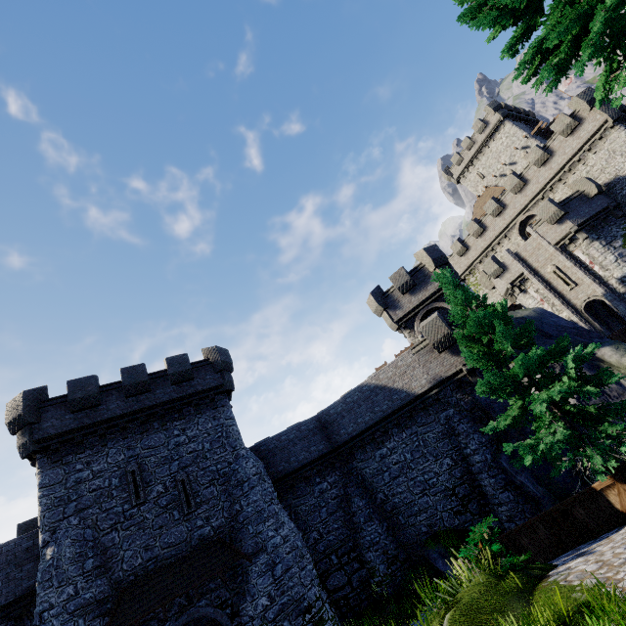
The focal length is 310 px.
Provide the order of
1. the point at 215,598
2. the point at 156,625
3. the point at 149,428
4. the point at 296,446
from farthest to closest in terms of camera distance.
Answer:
the point at 296,446, the point at 149,428, the point at 215,598, the point at 156,625

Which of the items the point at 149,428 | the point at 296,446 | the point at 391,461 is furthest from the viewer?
the point at 296,446

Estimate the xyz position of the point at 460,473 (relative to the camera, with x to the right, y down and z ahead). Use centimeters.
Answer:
(821, 897, 1745)

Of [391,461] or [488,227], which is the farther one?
[488,227]

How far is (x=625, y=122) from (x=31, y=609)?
51.2m

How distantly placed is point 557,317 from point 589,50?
15622 millimetres

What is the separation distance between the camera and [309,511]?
19.8m

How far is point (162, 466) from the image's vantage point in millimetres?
17219

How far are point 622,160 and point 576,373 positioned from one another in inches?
1107

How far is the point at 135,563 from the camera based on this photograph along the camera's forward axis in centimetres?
1454

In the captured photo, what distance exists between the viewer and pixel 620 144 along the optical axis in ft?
87.5

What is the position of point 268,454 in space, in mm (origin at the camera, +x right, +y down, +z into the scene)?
(-2981, 9469, 20969)

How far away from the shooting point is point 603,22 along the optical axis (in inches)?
323

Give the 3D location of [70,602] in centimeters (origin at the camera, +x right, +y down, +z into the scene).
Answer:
(-992, 1185, 1283)

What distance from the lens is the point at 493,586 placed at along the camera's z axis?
22.5 ft

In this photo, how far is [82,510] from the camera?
15.1m

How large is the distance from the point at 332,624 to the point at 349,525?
5215 mm

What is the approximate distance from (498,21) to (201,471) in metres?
23.8

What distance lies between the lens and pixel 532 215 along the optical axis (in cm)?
3334

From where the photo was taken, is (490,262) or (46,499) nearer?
(46,499)

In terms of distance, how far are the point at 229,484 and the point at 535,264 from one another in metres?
32.2

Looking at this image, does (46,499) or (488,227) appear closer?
(46,499)

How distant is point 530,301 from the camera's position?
31.2m
